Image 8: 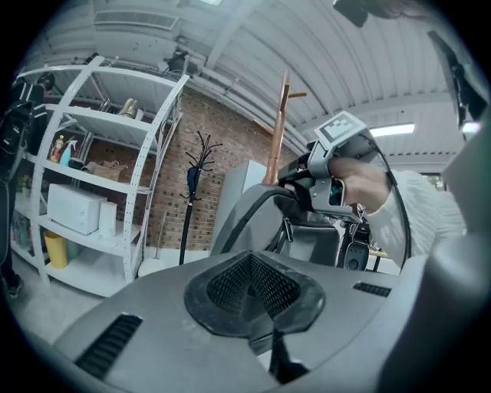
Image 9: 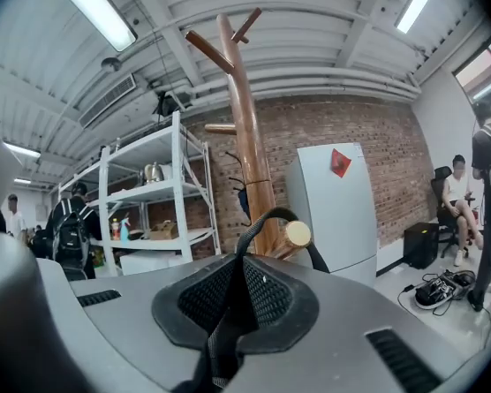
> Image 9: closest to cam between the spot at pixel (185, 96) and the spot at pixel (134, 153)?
The spot at pixel (134, 153)
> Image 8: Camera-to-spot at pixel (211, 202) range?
About 1.53 metres
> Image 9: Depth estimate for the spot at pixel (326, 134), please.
About 1.41 metres
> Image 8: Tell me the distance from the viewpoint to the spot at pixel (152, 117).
About 0.99 metres
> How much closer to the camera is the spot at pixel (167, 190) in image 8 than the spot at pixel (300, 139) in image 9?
0.22 metres
